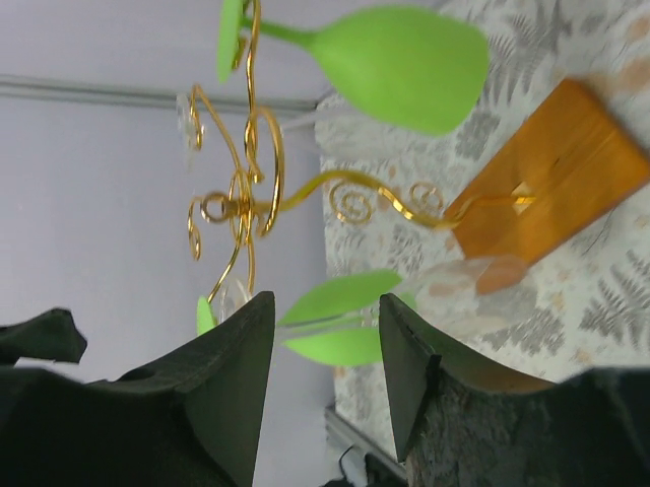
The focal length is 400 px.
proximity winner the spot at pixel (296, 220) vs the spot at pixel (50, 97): the spot at pixel (50, 97)
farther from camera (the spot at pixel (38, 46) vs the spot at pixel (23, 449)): the spot at pixel (38, 46)
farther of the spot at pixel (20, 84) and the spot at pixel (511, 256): the spot at pixel (20, 84)
